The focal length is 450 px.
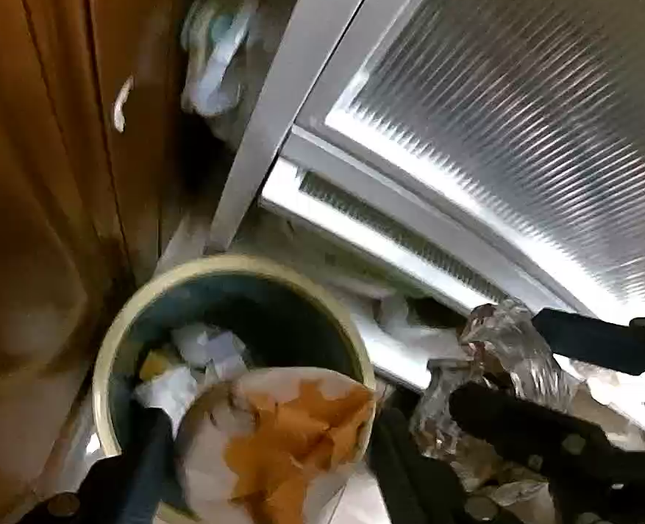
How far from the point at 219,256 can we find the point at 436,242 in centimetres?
20.0

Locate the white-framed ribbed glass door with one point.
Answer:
(598, 65)

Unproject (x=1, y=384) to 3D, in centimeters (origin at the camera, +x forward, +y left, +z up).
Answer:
(18.4, 16.3, -6.0)

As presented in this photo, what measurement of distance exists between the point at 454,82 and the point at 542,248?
114mm

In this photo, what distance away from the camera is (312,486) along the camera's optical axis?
92 millimetres

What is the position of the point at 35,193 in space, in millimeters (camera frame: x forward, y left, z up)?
(139, 102, 27)

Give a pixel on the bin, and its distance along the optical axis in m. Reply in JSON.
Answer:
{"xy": [120, 338], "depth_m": 0.333}

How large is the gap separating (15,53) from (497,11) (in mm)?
151

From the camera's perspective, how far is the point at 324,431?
0.327 ft

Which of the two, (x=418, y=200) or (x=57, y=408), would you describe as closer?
(x=418, y=200)

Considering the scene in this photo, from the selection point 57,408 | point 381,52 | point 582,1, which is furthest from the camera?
point 57,408

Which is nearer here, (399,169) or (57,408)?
(399,169)

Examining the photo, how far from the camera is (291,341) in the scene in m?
0.50

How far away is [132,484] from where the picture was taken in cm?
7.7

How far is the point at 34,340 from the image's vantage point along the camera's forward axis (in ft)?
0.69

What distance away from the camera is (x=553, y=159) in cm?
18.5

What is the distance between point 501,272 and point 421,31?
0.15 m

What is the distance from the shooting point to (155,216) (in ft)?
1.18

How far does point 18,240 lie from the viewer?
0.467ft
